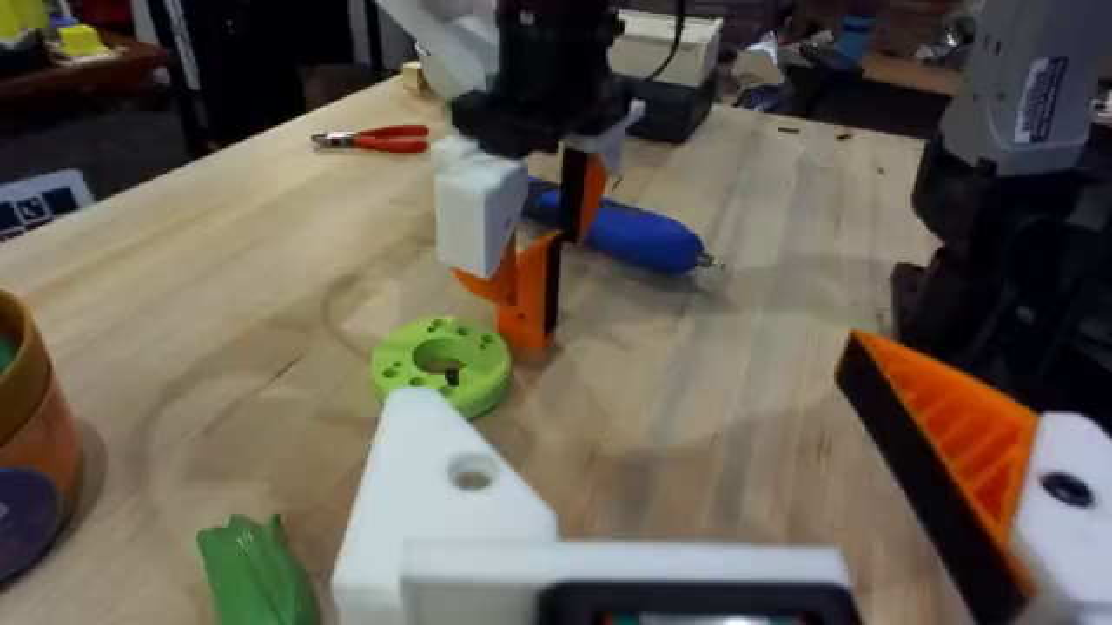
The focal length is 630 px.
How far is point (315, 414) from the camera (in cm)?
39.0
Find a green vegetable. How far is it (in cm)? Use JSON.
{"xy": [261, 584], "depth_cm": 26.5}
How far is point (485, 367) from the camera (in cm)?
40.1
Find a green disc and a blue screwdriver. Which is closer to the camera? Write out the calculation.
Green disc: at (442, 355), depth ≈ 42.5 cm
Blue screwdriver: at (635, 235), depth ≈ 52.5 cm
Depths: 42.5 < 52.5
Answer: green disc
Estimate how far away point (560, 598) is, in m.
0.10
